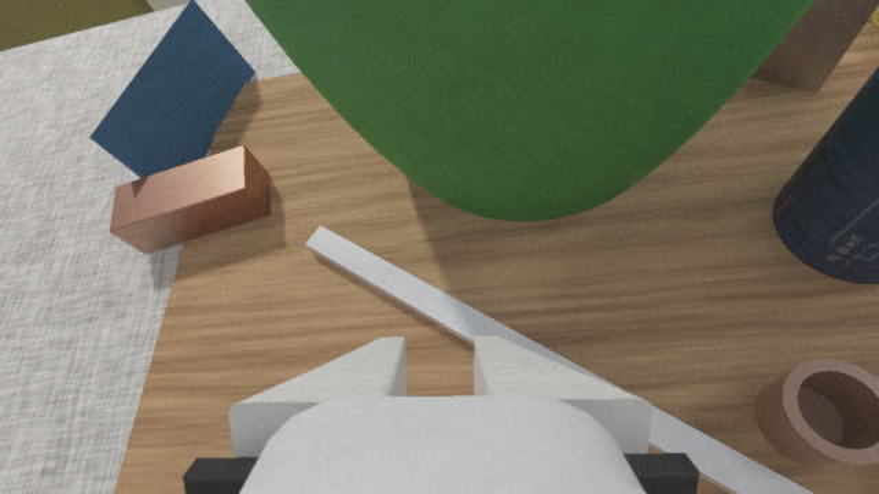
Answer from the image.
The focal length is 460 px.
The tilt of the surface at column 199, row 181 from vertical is 90 degrees.
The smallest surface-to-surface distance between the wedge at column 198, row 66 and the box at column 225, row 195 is 0.5 cm.
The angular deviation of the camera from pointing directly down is 30 degrees.
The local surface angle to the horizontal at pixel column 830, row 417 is 1 degree.
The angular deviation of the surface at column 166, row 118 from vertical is 11 degrees.
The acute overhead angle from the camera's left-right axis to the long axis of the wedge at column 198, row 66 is 74 degrees.
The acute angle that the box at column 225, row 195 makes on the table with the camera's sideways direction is 13 degrees.
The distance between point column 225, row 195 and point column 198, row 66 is 12.7 cm.
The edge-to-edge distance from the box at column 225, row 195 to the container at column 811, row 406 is 28.5 cm.
